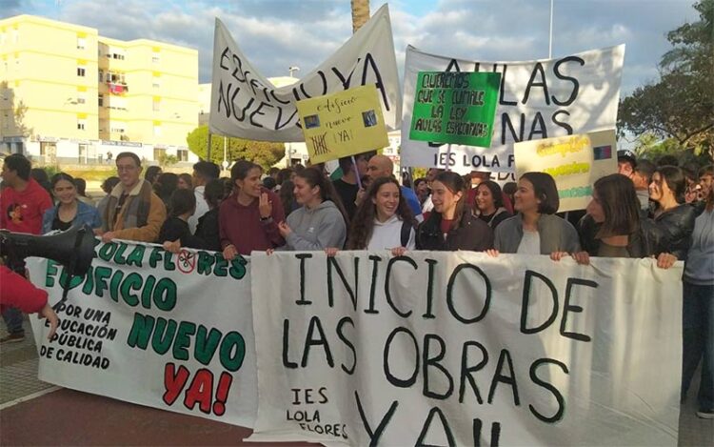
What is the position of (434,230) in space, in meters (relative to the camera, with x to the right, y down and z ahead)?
(0.51, 0.04, 4.14)

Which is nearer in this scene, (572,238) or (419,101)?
(572,238)

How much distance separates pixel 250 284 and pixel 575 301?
203cm

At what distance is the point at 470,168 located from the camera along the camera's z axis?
6.29 meters

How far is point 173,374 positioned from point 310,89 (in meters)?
3.29

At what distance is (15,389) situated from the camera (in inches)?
195

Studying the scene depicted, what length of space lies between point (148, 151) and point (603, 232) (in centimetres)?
7982

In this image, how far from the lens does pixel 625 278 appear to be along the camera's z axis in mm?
3432

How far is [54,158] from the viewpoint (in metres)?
64.2

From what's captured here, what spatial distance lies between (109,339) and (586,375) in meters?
3.32

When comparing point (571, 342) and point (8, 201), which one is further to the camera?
point (8, 201)

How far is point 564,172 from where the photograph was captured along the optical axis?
4.77 metres

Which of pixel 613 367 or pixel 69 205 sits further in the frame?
pixel 69 205

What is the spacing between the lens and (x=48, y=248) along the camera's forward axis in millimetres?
3082

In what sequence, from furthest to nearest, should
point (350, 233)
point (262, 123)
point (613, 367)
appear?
1. point (262, 123)
2. point (350, 233)
3. point (613, 367)

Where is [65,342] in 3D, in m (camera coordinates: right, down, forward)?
(-2.24, 0.91, 4.85)

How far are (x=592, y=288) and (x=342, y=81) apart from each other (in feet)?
12.3

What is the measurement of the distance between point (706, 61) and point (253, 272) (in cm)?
1777

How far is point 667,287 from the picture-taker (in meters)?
3.36

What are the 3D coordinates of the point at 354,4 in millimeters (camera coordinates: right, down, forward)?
(-38, -3531, 10188)

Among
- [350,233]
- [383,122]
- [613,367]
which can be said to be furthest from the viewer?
[383,122]

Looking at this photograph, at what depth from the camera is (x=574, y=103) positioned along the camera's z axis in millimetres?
5922

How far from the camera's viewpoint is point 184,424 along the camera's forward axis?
4.23m
